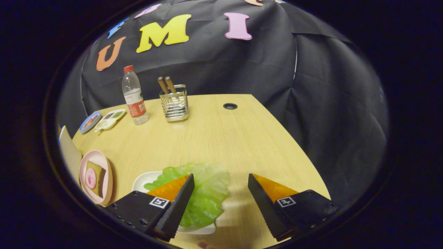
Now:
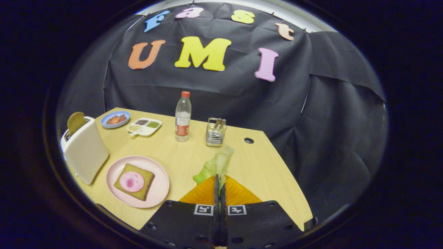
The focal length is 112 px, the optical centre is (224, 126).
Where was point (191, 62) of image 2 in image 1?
[152, 43]
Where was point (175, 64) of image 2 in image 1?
[137, 50]
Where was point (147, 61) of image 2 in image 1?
[112, 58]
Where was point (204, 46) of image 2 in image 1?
[162, 26]
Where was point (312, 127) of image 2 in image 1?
[313, 86]
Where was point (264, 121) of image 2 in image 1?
[252, 84]
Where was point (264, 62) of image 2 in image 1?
[234, 23]
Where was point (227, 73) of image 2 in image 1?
[192, 41]
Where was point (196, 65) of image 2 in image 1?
[157, 45]
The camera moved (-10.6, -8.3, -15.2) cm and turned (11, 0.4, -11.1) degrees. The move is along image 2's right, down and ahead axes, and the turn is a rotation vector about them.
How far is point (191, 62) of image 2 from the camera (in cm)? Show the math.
Same point in image 1: (152, 43)
Lens distortion: too large to triangulate
Estimated depth ≈ 61.9 cm
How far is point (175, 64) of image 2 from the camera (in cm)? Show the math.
Same point in image 1: (137, 50)
Lens distortion: too large to triangulate
Estimated depth ≈ 60.2 cm
